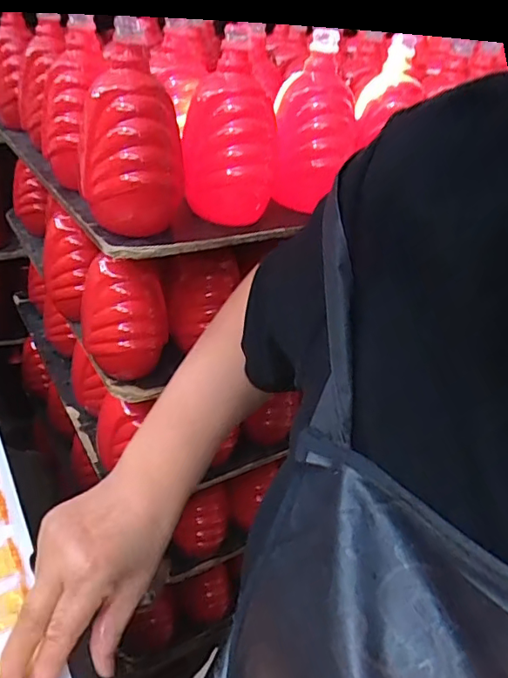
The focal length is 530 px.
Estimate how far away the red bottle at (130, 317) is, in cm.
59.3
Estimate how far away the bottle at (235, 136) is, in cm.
49.7
